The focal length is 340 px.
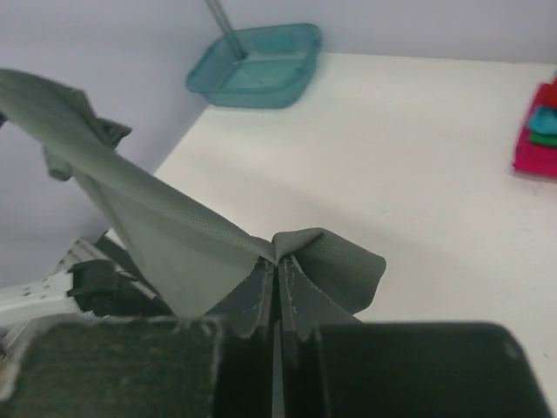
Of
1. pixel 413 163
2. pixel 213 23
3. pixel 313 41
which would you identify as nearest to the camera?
pixel 413 163

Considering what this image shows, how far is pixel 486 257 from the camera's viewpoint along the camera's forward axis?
1.638 ft

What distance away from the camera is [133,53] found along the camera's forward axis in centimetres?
85.5

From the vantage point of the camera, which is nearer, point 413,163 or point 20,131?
point 413,163

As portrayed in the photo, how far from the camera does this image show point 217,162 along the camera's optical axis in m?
0.83

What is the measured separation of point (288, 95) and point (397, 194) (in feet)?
1.26

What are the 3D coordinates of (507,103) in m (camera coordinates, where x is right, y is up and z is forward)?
(0.421, 0.204, 0.620)

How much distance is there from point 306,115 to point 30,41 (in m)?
0.59

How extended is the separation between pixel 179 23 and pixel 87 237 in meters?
0.63

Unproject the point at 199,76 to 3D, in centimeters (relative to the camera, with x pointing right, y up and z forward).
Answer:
(-23.3, 40.2, 98.8)

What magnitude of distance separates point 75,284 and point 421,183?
0.62 meters

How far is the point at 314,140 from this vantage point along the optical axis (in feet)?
2.45

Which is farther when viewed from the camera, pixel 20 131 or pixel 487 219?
pixel 20 131

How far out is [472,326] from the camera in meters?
0.03

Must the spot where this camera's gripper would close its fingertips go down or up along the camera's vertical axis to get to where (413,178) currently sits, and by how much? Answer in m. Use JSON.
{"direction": "up", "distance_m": 0.082}

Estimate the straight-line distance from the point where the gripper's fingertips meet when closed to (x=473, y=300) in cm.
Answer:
44.1

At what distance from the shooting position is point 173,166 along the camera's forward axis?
886 mm

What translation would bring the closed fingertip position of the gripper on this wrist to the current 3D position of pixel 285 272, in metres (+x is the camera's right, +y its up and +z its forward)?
(0.003, -0.002, -0.038)

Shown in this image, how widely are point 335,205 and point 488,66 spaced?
16.88 inches

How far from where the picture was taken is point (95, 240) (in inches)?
35.22

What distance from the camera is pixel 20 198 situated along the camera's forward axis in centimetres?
76.0

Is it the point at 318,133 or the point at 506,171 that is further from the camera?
the point at 318,133

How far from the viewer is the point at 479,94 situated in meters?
0.65

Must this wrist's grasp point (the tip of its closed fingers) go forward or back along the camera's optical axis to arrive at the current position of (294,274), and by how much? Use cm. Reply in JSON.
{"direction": "back", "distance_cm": 4.1}

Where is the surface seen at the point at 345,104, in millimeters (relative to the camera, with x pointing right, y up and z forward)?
(149, 247, 771)

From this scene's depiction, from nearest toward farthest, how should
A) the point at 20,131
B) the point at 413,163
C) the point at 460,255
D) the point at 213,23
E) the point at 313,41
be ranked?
the point at 460,255, the point at 413,163, the point at 20,131, the point at 313,41, the point at 213,23

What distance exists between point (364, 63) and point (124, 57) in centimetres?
59.5
